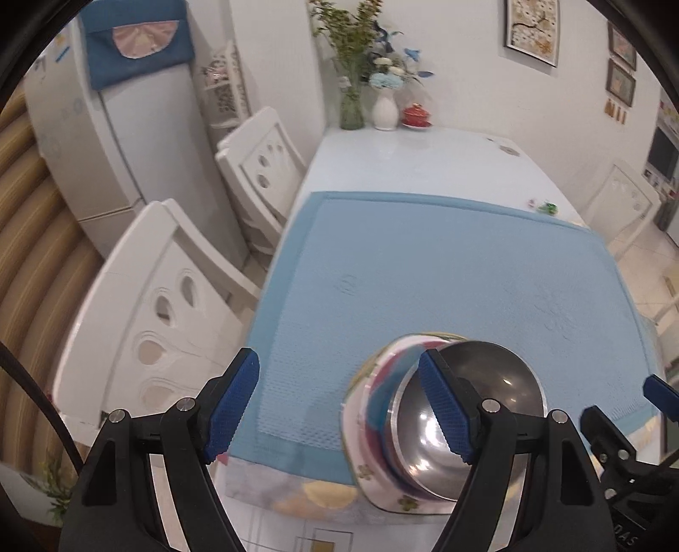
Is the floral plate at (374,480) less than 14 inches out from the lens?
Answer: Yes.
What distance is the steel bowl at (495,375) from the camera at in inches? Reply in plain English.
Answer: Around 5.9 inches.
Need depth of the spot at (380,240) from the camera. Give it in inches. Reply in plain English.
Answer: Approximately 15.5 inches.
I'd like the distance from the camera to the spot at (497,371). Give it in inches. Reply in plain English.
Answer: 5.9 inches, roughly.
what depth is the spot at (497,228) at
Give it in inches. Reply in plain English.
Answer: It's about 15.8 inches away.
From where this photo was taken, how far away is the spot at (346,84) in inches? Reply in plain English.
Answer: It's about 25.6 inches away.
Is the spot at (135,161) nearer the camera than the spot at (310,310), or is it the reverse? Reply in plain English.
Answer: I'd say the spot at (310,310).
